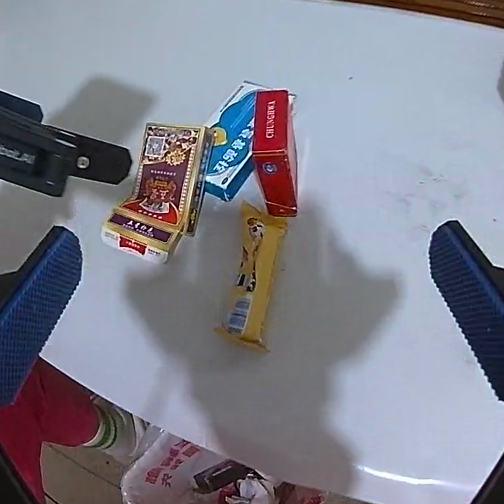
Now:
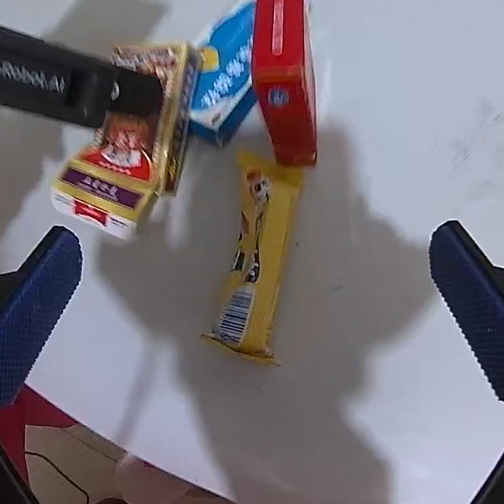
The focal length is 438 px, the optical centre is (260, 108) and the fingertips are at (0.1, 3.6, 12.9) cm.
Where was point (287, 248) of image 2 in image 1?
[275, 272]
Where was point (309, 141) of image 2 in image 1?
[291, 199]
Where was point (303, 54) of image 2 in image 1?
[288, 138]
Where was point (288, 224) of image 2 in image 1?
[276, 255]
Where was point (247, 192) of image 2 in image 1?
[247, 232]
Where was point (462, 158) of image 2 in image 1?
[405, 208]
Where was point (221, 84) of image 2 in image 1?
[228, 155]
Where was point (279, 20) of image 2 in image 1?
[271, 113]
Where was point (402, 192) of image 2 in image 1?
[361, 233]
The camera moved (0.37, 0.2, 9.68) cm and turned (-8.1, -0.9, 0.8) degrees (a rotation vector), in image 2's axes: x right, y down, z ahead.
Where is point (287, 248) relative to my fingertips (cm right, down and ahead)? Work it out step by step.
Same point in image 1: (275, 272)
Lens distortion: too large to triangulate
Depth ≈ 22.0 cm
Right of the camera ≈ 1.5 cm
Down from the camera ≈ 7.3 cm
Offset = (right, down, depth) - fingertips = (1.5, 7.3, 22.0) - (0.1, 3.6, 12.9) = (1.4, 3.7, 9.1) cm
Between the fingers? no
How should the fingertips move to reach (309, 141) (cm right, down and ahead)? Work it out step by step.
Same point in image 1: (291, 199)
Lens distortion: too large to triangulate
Depth ≈ 22.3 cm
Right of the camera = (x - centre x) * depth / focal length = (309 - 260) * 22.3 / 438 = 2.5 cm
Down from the camera = (y - centre y) * depth / focal length = (141 - 108) * 22.3 / 438 = 1.7 cm
Offset = (right, down, depth) - fingertips = (2.5, 1.7, 22.3) - (0.1, 3.6, 12.9) = (2.4, -1.9, 9.4) cm
Between the fingers? no
